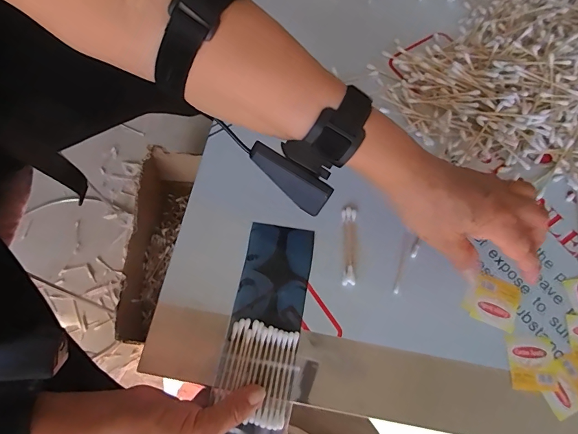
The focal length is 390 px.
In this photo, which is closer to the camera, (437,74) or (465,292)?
(465,292)

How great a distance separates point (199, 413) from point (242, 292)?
10.2 cm

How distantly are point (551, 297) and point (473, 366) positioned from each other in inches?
4.01

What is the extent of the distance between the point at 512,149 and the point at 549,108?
63mm

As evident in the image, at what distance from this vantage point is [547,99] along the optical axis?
40.2 cm

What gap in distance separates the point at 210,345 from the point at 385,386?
14.8 cm

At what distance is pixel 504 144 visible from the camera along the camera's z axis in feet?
1.29

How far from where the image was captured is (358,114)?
26.9 cm

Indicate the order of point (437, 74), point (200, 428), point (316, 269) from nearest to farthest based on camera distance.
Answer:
1. point (200, 428)
2. point (316, 269)
3. point (437, 74)

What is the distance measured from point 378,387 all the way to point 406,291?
3.36 inches

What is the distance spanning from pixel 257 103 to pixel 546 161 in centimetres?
32.4

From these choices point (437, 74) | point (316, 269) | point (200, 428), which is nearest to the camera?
point (200, 428)

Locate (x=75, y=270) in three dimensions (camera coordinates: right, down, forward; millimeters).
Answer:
(-425, 106, 772)

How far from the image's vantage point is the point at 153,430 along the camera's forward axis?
10.11 inches

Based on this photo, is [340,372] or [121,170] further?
[121,170]

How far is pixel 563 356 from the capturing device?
0.34m

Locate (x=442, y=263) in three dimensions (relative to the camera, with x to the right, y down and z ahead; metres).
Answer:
(0.142, 0.043, 0.358)

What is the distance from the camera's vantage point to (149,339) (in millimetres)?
322

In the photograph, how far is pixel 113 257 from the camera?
0.80m

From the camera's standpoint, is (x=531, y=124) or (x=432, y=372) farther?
(x=531, y=124)

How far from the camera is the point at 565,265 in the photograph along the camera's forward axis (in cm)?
36.5

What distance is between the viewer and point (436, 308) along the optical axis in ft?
1.13

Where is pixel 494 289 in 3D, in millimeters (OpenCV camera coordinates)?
(187, 65, 352)
